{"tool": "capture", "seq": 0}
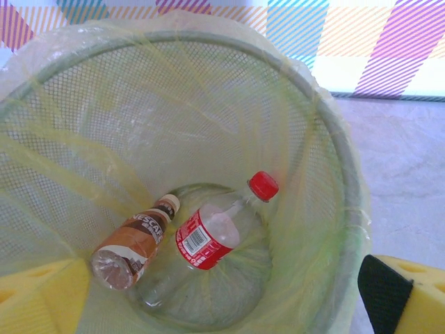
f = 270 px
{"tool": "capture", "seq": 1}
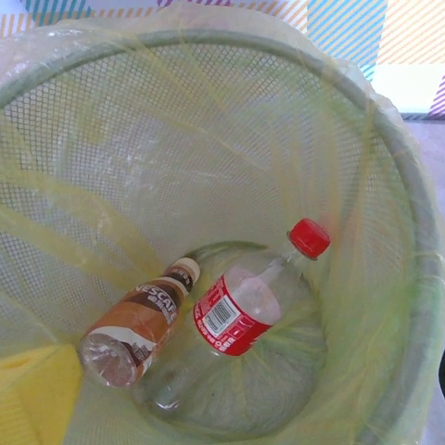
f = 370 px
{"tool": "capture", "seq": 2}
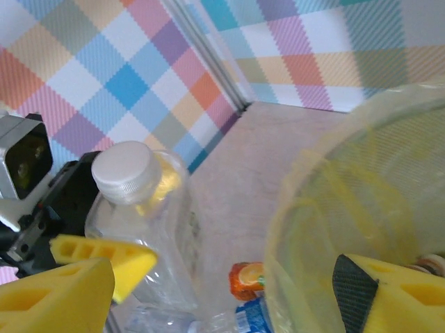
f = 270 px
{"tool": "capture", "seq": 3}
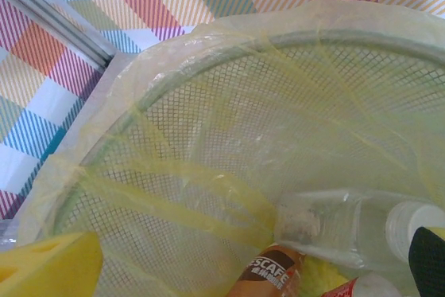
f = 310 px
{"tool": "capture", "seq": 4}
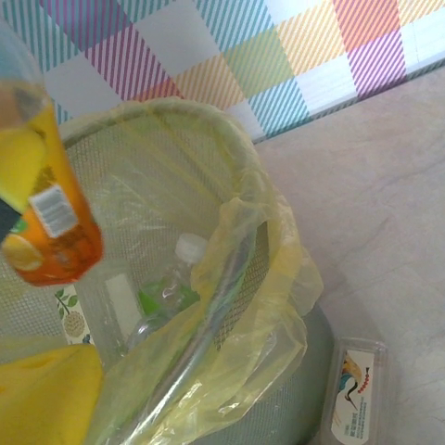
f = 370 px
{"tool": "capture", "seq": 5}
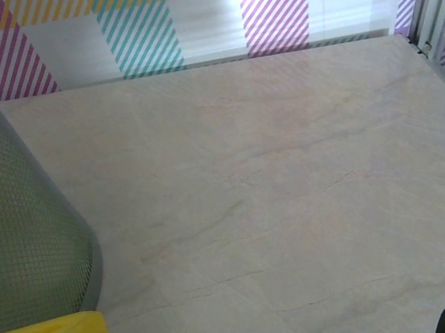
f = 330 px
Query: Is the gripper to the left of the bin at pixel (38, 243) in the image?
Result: No.
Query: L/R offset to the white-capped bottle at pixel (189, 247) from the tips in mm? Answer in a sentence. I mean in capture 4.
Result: To be in line with the white-capped bottle at pixel (189, 247), the fingertips should slide 88 mm left.
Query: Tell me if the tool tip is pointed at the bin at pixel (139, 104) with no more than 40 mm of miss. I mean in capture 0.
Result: No.
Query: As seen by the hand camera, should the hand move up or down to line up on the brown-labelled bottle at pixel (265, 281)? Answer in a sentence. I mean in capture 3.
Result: In my own camera frame, to point at the brown-labelled bottle at pixel (265, 281) I have to go down.
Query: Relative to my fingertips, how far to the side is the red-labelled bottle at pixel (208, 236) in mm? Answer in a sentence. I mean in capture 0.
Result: Measured sideways from the fingers, the position of the red-labelled bottle at pixel (208, 236) is 13 mm left.
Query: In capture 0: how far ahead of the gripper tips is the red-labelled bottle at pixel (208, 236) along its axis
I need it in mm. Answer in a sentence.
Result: Only counting the approach direction, the red-labelled bottle at pixel (208, 236) is forward of the fingertip plane by 162 mm.
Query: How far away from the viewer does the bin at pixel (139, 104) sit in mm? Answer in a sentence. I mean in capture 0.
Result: From the lens, the bin at pixel (139, 104) is about 278 mm away.
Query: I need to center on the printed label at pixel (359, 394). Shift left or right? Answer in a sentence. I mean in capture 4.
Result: Relative to the end effector, the printed label at pixel (359, 394) falls on the right.
